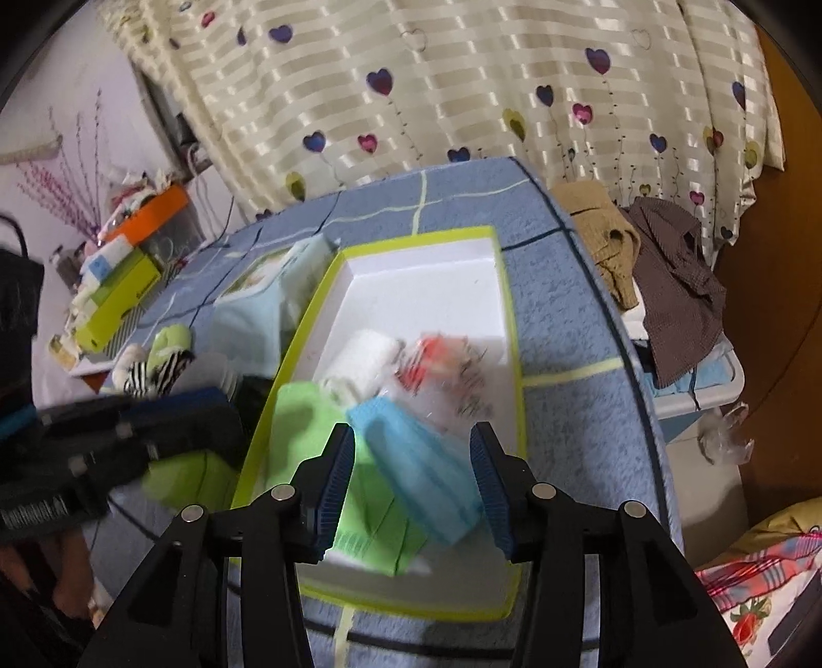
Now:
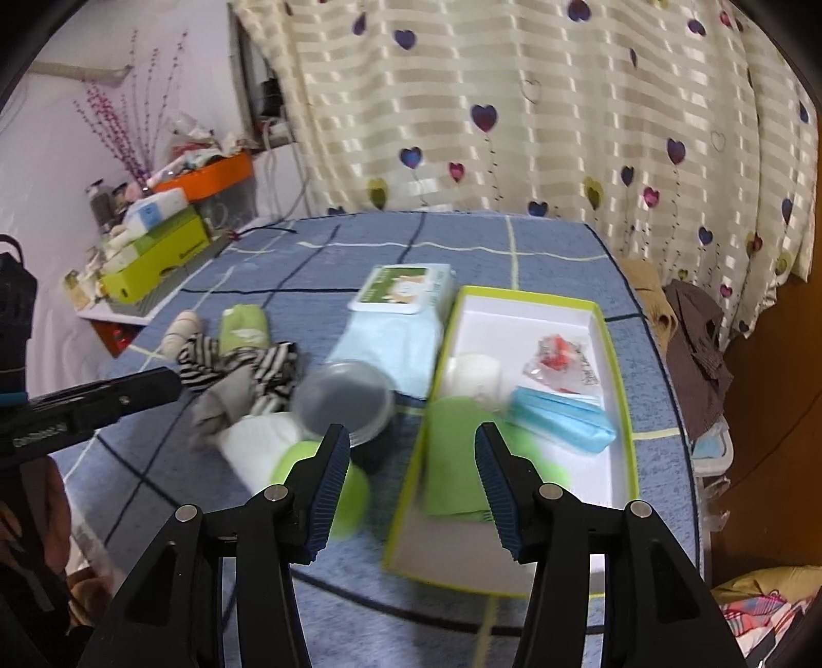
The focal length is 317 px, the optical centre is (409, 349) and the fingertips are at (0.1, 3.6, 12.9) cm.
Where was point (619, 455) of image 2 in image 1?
[510, 409]
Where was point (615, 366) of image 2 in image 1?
[505, 293]
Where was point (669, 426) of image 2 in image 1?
[606, 357]
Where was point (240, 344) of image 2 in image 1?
[158, 362]
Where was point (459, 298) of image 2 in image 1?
[335, 265]
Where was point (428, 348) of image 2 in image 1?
[273, 326]
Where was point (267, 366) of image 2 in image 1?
[163, 376]
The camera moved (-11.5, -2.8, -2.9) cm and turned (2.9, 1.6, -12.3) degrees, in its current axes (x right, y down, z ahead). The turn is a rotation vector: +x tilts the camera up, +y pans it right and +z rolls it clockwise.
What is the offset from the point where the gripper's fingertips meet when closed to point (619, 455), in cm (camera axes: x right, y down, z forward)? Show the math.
In image 1: (510, 409)
Lens distortion: too large to triangulate
Estimated depth ≈ 18.8 cm
Right of the camera ≈ 15.6 cm
Down from the camera ≈ 7.9 cm
Offset = (right, down, depth) - fingertips = (15.6, 7.9, 18.8) - (0.1, 3.6, 12.9) = (15.5, 4.3, 5.9) cm
Would the fingertips close on that exact spot? no
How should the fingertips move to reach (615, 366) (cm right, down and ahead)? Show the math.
In image 1: (505, 293)
Lens distortion: too large to triangulate
Estimated depth ≈ 23.3 cm
Right of the camera ≈ 17.8 cm
Down from the camera ≈ 1.5 cm
Offset = (right, down, depth) - fingertips = (17.8, 1.5, 23.3) - (0.1, 3.6, 12.9) = (17.7, -2.1, 10.4) cm
Would the fingertips close on that exact spot? no
